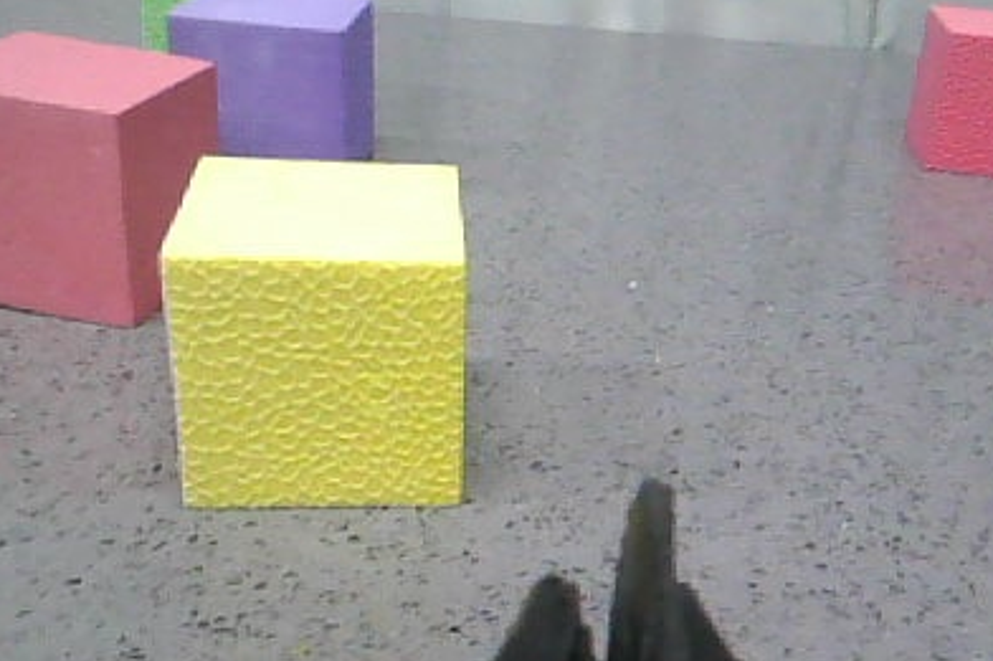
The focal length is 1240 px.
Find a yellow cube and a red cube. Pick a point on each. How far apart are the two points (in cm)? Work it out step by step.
Yellow cube: at (310, 272), depth ≈ 25.0 cm
Red cube: at (56, 145), depth ≈ 32.3 cm
Gap across the image ≈ 9.2 cm
Depth gap = 32.3 - 25.0 = 7.3 cm
Distance = sqrt(gap across the image^2 + depth gap^2) = sqrt(9.2^2 + 7.3^2) = 11.7 cm
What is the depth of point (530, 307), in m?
0.382
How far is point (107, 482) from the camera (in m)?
0.278
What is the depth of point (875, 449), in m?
0.322
